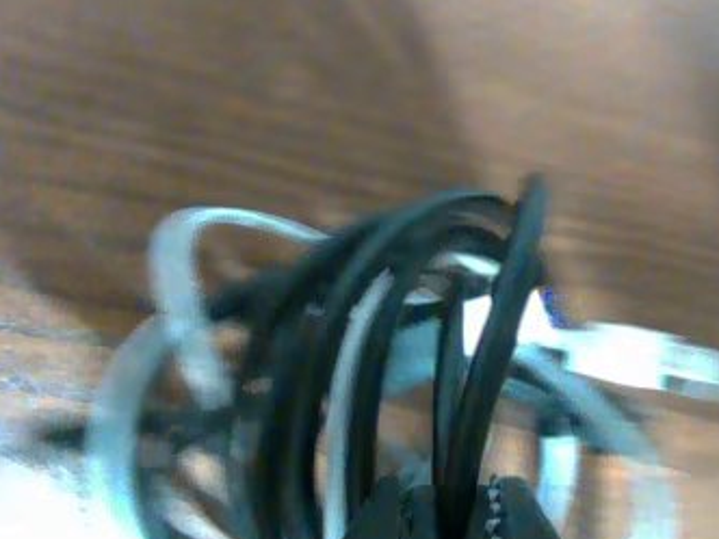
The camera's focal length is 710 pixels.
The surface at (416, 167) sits 21 cm from the camera.
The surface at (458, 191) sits 21 cm from the camera.
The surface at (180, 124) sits 19 cm from the camera.
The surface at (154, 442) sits 18 cm from the camera.
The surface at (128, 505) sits 18 cm from the camera.
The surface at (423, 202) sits 20 cm from the camera.
